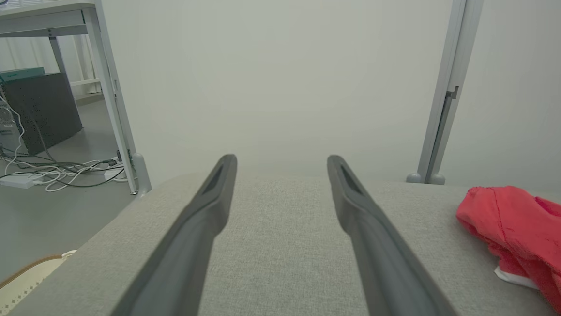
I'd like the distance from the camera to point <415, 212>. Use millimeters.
352 mm.
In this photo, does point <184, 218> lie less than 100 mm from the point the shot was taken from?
Yes.
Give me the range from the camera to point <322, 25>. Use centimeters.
59.9 cm.
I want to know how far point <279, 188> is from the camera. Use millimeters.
436 mm.
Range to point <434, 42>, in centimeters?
56.0 cm.
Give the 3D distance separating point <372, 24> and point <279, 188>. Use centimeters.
48.2 cm.
